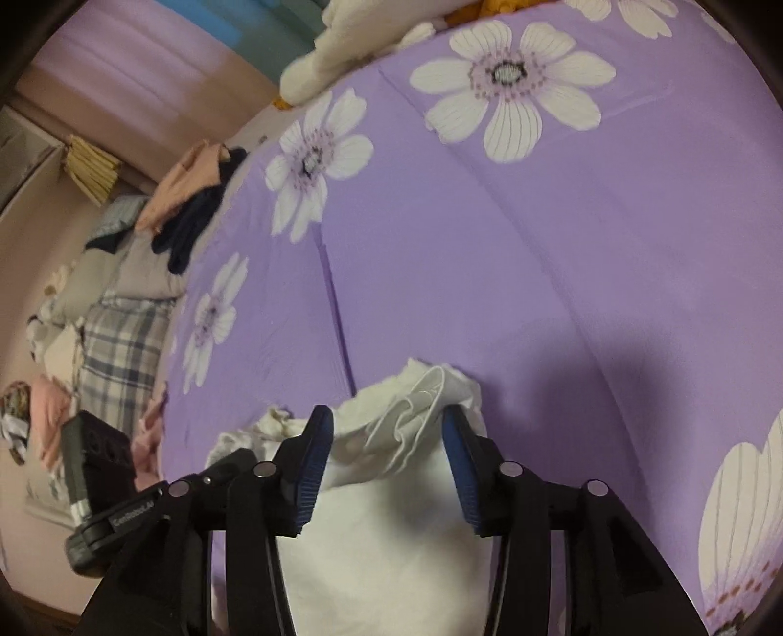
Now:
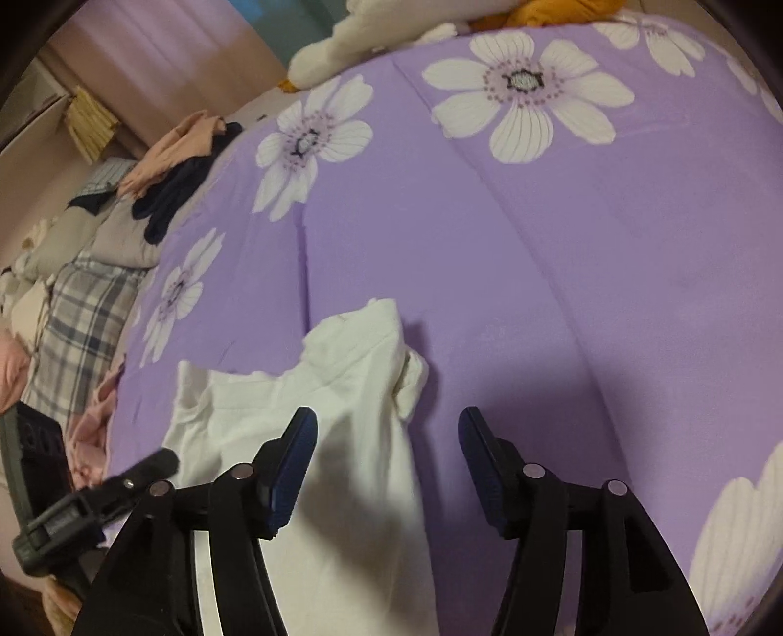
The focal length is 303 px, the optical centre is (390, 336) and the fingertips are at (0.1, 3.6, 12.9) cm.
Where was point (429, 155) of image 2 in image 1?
[428, 163]
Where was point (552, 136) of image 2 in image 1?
[541, 127]
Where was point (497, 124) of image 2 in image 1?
[488, 123]
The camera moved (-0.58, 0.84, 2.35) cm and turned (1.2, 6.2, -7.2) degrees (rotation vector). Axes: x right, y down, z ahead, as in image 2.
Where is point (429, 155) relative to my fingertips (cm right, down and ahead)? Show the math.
Same point in image 1: (428, 163)
Lens distortion: too large to triangulate
Depth ~ 24.0 cm
Right of the camera ~ 3.6 cm
Down from the camera ~ -16.5 cm
From the fingertips = (right, down, depth) - fingertips = (3.6, -16.5, 24.0) - (0.1, 3.6, 12.9) = (3.5, -20.1, 11.1) cm
Between the fingers? no
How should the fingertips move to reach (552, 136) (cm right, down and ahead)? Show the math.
Same point in image 1: (541, 127)
Lens distortion: too large to triangulate
Depth ~ 18.6 cm
Right of the camera ~ 13.6 cm
Down from the camera ~ -16.8 cm
From the fingertips = (right, down, depth) - fingertips = (13.6, -16.8, 18.6) - (0.1, 3.6, 12.9) = (13.5, -20.4, 5.7) cm
Between the fingers? no
